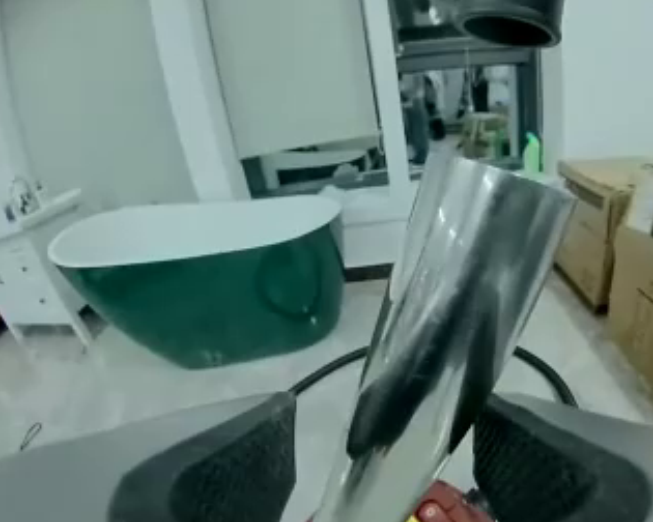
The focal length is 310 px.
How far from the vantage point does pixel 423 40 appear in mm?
1257

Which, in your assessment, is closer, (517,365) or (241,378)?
(517,365)

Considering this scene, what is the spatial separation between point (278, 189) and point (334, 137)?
656 millimetres

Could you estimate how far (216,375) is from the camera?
4.150 feet

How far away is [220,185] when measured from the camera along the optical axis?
61.54 inches

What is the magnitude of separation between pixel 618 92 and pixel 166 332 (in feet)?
7.218

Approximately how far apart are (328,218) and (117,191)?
58.17 inches

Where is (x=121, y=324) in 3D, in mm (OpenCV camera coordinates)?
(-803, 250, 1149)

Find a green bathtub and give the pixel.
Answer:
[204, 276]

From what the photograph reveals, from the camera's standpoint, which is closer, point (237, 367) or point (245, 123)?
point (237, 367)

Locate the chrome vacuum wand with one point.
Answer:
(452, 297)

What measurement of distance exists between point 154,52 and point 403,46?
1284 millimetres

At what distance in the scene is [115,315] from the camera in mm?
1115

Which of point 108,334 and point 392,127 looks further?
point 108,334

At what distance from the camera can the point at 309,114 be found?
1.468 m

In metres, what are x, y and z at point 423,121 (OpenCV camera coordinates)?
(0.486, -0.724, 1.459)

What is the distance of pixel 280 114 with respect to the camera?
148.9cm

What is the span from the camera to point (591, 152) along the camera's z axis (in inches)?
42.78

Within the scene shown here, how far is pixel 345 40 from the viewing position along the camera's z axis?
1.260 m
